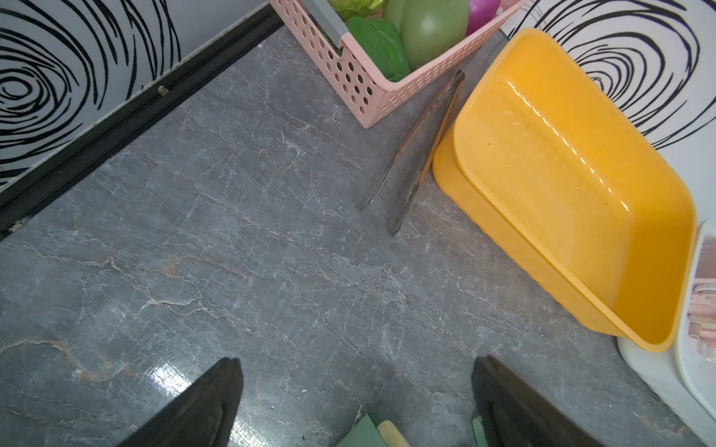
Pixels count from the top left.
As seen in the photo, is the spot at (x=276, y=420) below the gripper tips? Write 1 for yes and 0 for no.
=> 1
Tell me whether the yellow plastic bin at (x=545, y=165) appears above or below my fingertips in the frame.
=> above
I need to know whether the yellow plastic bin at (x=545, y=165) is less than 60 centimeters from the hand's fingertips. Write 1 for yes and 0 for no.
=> 1
